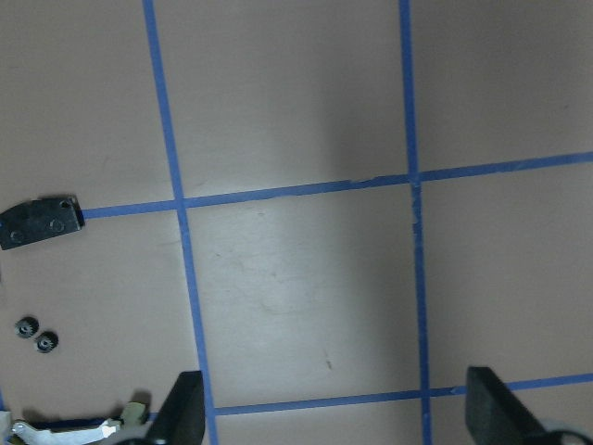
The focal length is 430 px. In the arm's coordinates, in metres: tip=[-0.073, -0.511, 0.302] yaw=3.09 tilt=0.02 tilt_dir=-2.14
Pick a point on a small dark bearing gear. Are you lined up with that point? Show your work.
Small dark bearing gear: at (28, 326)
Where the gripper would land: (309, 251)
Error right in the picture: about -0.312 m
Error up in the picture: about -0.076 m
Picture right, in the arm's axes = (cos(yaw), sin(yaw)) = (cos(3.09), sin(3.09)) = (-0.999, 0.052)
Picture up, in the arm's axes = (-sin(yaw), cos(yaw)) = (-0.052, -0.999)
Move = error right * picture right + error up * picture up = -0.312 * (-0.999, 0.052) + (-0.076) * (-0.052, -0.999) = (0.316, 0.060) m
Goal = tip + move = (-0.073, -0.511) + (0.316, 0.060) = (0.243, -0.451) m
Distance to move = sqrt(0.316^2 + 0.060^2) = 0.322 m
Lined up (within 0.02 m)? 0.322 >= 0.02, so no
